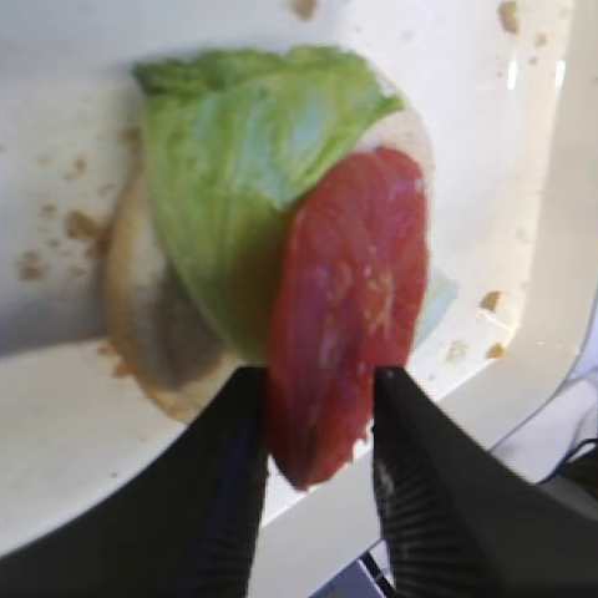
[INFO] the lettuce leaf at pixel 246,127 depth: 109 millimeters
[INFO] sideways move to the tomato slice: 6 millimeters right
[INFO] end effector lateral offset to the lettuce leaf at pixel 246,127: 14 millimeters left
[INFO] the tomato slice up/down offset (gripper frame): 26 millimeters up
[INFO] in-hand camera vertical offset from the gripper's centerline to the lettuce leaf at pixel 246,127: 54 millimeters up
[INFO] the tomato slice camera range: 116 millimeters
